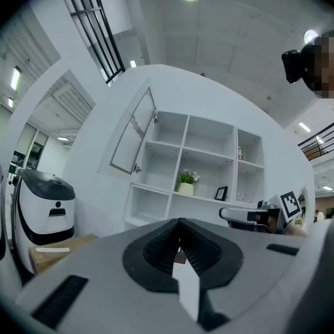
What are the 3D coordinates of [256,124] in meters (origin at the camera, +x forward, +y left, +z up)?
(0.950, -1.182, 0.575)

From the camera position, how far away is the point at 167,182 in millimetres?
854

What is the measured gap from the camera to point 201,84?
1.225 meters

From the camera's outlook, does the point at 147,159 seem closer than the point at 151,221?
No

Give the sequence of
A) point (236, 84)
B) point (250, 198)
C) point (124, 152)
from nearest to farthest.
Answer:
point (124, 152), point (250, 198), point (236, 84)

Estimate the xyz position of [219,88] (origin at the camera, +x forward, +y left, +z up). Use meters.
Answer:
(1.186, -0.815, 1.265)

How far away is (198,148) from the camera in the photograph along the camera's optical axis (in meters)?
0.920

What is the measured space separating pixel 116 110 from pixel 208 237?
162.3cm

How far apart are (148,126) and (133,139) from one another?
8.64 inches

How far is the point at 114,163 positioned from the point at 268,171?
4.694 feet

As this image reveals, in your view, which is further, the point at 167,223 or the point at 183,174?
the point at 183,174

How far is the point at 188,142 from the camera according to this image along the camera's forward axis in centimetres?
94.4

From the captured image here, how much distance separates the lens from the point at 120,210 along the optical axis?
855 millimetres

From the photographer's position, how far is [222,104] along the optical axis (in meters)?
1.077

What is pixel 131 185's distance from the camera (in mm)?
646

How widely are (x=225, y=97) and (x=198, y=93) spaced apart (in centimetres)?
40.6

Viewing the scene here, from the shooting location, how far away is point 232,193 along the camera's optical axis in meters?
0.557
